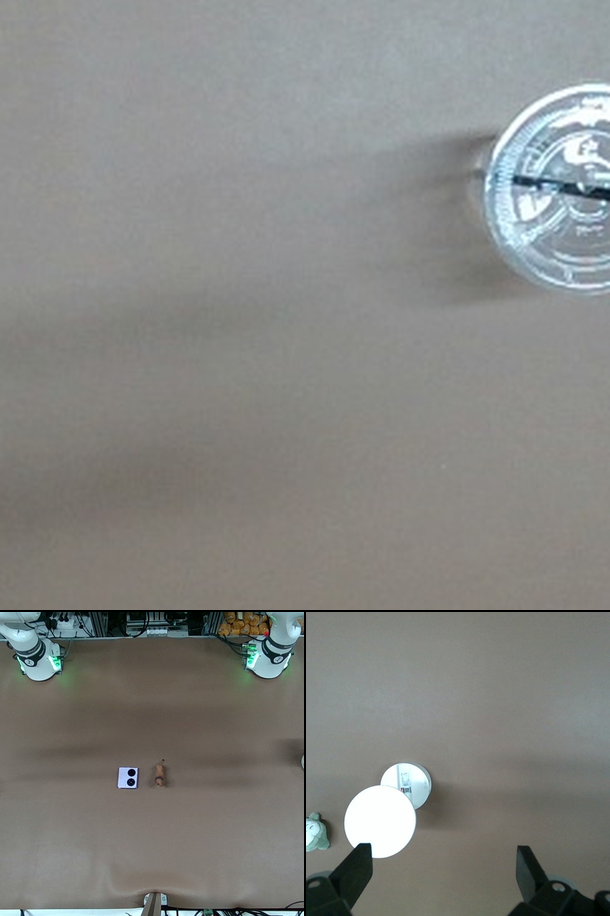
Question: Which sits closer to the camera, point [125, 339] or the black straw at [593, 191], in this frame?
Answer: black straw at [593, 191]

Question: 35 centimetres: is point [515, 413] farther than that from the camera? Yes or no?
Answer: Yes.

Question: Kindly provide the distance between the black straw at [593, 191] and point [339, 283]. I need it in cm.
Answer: 18.9

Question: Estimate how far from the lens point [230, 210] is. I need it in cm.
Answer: 60.2

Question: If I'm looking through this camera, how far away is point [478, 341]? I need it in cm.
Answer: 61.5

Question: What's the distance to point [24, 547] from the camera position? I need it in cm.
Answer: 62.9

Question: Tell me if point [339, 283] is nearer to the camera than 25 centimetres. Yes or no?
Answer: No.

